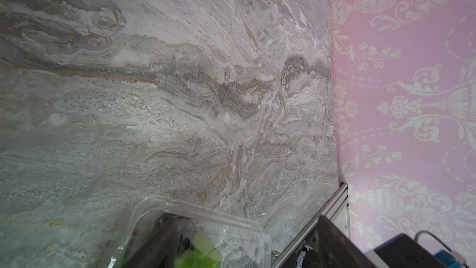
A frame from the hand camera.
| Wrist-cam up/down from the gripper's centerline toward the container at (237, 235) | down |
| the container at (237, 235) depth estimate (millimeters) | 284 |
| sideways alignment to the container at (237, 235) (millimeters) | 18 to the left |
